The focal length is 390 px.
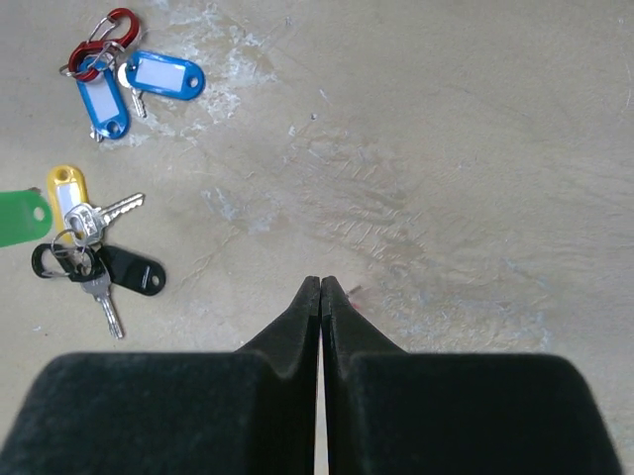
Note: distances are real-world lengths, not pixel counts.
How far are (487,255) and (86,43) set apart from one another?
257mm

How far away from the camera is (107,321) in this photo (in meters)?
0.241

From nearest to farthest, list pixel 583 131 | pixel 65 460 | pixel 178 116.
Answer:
pixel 65 460 < pixel 583 131 < pixel 178 116

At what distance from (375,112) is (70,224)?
19.7 centimetres

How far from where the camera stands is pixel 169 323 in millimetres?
234

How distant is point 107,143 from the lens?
0.767ft

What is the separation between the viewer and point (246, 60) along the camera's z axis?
216mm

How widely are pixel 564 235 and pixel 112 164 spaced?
256mm

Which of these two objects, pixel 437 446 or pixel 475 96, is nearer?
pixel 437 446

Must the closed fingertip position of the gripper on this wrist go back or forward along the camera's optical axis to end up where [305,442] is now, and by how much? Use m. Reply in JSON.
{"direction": "back", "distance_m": 0.082}

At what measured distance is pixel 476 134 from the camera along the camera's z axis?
19.8 centimetres

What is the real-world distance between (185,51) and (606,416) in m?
0.300

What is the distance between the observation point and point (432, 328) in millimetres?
207

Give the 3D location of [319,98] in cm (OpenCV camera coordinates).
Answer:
(-0.2, -7.8, 21.0)

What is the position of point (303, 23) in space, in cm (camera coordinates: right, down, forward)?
(-1.1, -11.9, 21.0)

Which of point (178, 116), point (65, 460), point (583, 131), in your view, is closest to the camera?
point (65, 460)

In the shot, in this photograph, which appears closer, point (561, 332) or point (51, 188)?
point (561, 332)

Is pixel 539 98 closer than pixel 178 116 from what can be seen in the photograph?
Yes

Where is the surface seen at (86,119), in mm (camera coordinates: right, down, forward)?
(-145, -76, 235)

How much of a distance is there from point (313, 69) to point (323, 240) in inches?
3.67

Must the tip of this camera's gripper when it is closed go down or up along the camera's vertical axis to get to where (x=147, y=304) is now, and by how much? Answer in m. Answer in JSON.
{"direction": "down", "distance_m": 0.022}

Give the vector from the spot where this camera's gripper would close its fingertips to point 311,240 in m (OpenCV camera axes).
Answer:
(-0.006, -0.017, 0.066)

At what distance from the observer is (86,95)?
230 mm

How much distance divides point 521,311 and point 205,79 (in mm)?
214

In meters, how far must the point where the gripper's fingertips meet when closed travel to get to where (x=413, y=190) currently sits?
0.085

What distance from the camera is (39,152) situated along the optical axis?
24.2 centimetres

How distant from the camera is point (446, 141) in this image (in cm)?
20.1
